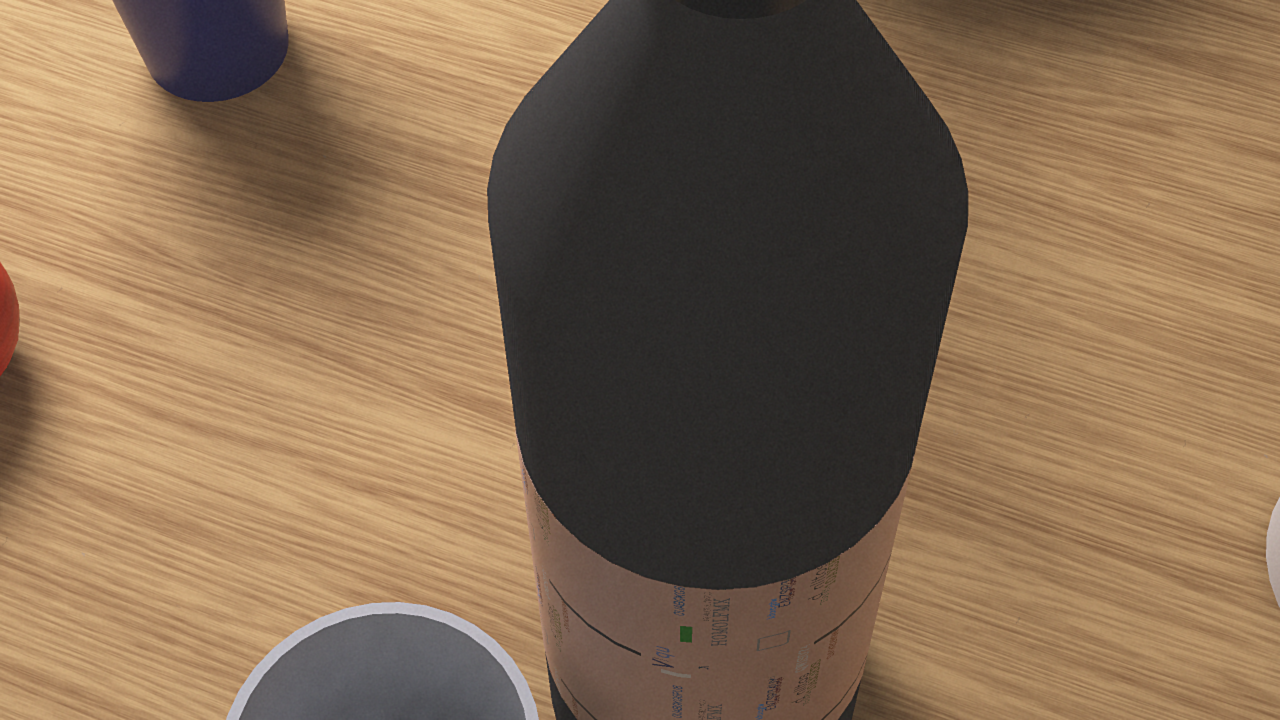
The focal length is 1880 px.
For this photo, is the surface at [1073, 98] or the surface at [877, 567] closer to the camera? Reply in plain English. The surface at [877, 567], by the look of it.
Where along the depth axis is the surface at [902, 335], counting from the camera (millimeters)? Reply in plain English. Estimated at 327 mm.
Based on this photo, what's the distance between the surface at [533, 525] and the surface at [172, 7] (millimeters)? Reply in plain English. It comes to 270 mm.
What depth would a depth sensor at the camera report for the surface at [533, 525] (millimeters)? Reply in plain English. Looks like 424 mm.
The surface at [37, 452] vs the surface at [591, 593]: is the first one nearer the camera? nope
The surface at [902, 335] to the surface at [591, 593], how far (millimeters)? Reply in plain English. It comes to 116 mm.
Give the depth of the surface at [172, 7] relative to the camera. Answer in millimeters. Reply in plain English. 608 mm.
